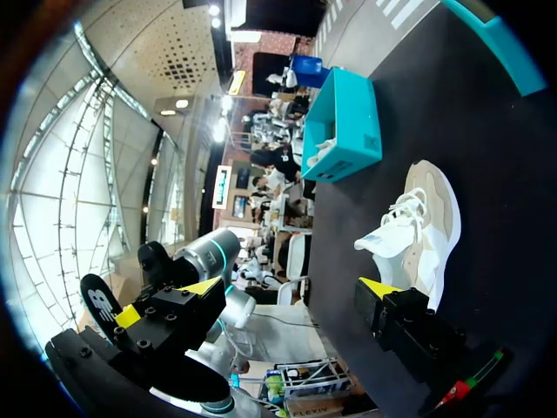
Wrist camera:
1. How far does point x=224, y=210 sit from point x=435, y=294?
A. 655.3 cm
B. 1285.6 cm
A.
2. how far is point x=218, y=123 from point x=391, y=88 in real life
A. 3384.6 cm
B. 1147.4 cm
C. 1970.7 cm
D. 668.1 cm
D.
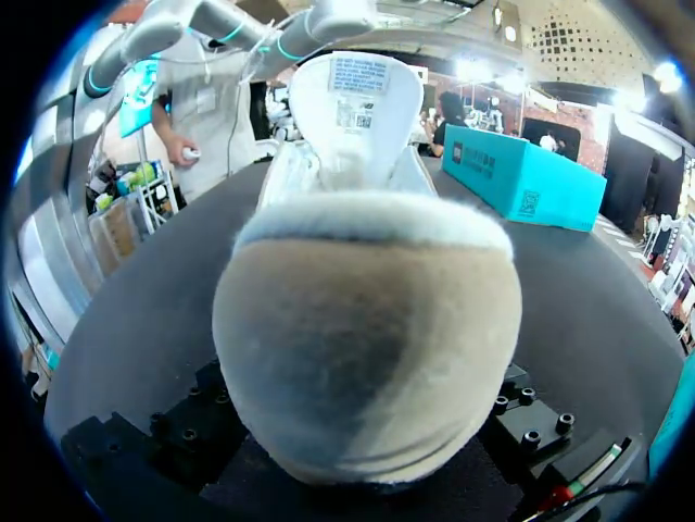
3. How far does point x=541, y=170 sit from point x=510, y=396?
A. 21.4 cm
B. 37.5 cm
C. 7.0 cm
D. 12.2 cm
B.
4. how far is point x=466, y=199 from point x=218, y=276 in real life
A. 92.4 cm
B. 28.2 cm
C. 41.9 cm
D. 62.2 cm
C.
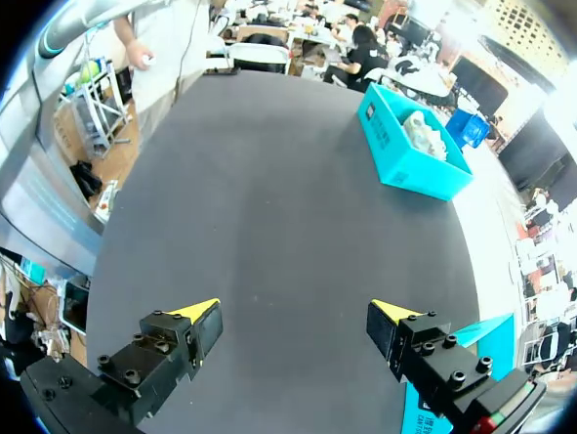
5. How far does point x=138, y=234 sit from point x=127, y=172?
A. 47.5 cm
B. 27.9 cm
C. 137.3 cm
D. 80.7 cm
C.
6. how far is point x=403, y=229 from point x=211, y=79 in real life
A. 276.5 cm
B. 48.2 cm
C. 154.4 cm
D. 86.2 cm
D.
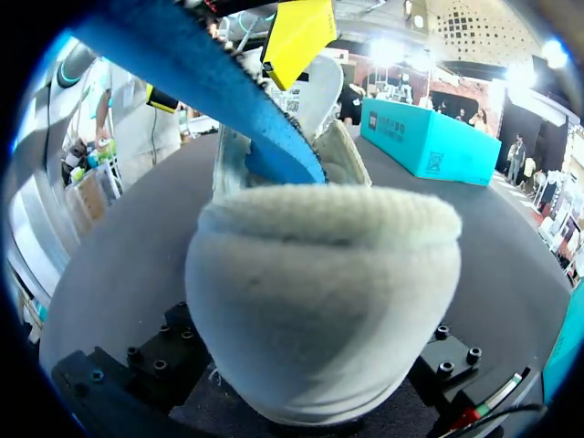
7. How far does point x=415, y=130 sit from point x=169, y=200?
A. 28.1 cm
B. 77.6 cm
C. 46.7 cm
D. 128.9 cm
C.
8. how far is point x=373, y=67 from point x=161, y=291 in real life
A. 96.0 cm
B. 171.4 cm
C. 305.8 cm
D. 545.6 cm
D.
